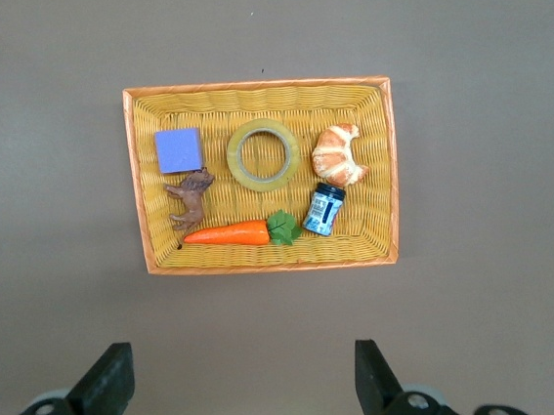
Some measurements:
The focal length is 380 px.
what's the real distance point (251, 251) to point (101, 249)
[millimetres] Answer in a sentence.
The distance of point (251, 251) from point (101, 249) is about 261 millimeters.

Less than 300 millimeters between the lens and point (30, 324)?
nope

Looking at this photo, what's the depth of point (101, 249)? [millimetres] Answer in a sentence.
The depth of point (101, 249) is 639 millimeters.

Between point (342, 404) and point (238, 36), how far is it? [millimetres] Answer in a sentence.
In the real scene, point (238, 36) and point (342, 404) are separated by 665 millimeters, point to point.

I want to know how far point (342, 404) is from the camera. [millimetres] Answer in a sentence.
In this image, the depth of point (342, 404) is roughly 689 millimeters.

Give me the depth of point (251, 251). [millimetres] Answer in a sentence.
Point (251, 251) appears at a camera distance of 615 millimeters.

